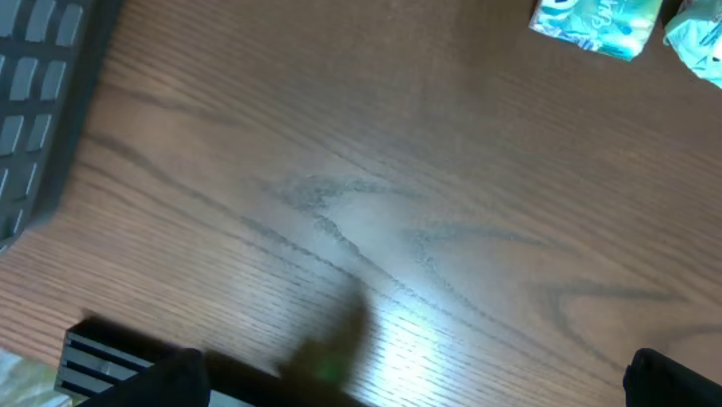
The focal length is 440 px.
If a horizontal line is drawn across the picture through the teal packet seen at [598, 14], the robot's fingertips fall below it.
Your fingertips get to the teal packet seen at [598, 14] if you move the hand 0.116 m to the right, 0.070 m up and 0.226 m forward.
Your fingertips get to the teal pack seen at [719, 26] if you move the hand 0.184 m to the right, 0.064 m up and 0.210 m forward.
